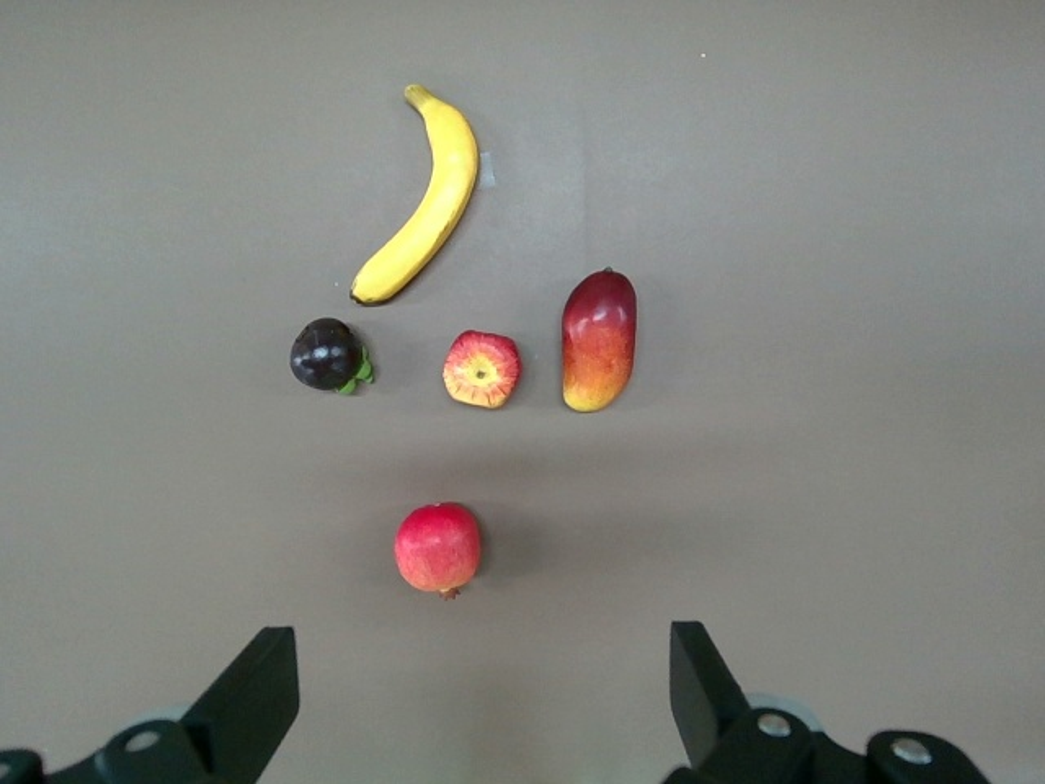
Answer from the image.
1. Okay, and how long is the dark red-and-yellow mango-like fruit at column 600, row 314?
approximately 11.6 centimetres
